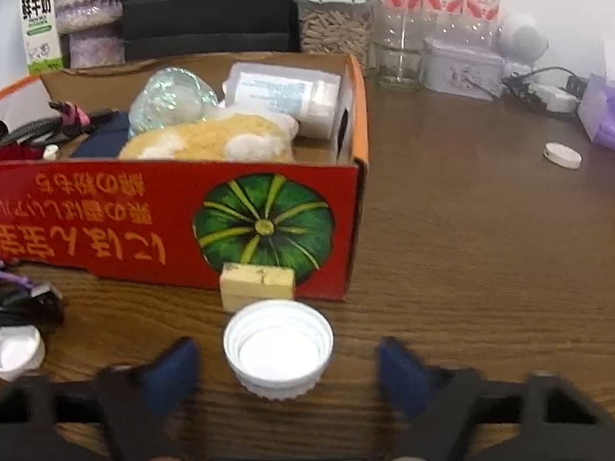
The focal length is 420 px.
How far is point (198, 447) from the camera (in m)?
0.137
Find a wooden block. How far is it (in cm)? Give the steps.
Pixel: (258, 286)
Edges: (219, 288), (295, 288)
Size in the image = 295 − 219 = 76 px
Real size ≈ 3.3 cm
Depth = focal length × real size / size in the image = 420 × 3.3 / 76 = 18.2 cm
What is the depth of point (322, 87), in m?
0.295
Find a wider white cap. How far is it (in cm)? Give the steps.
Pixel: (278, 350)
Edges: (224, 349), (333, 349)
Size in the image = 333 − 224 = 109 px
Real size ≈ 4.1 cm
Depth = focal length × real size / size in the image = 420 × 4.1 / 109 = 15.8 cm
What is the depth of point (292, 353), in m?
0.151
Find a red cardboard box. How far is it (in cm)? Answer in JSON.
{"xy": [121, 219], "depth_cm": 17.8}
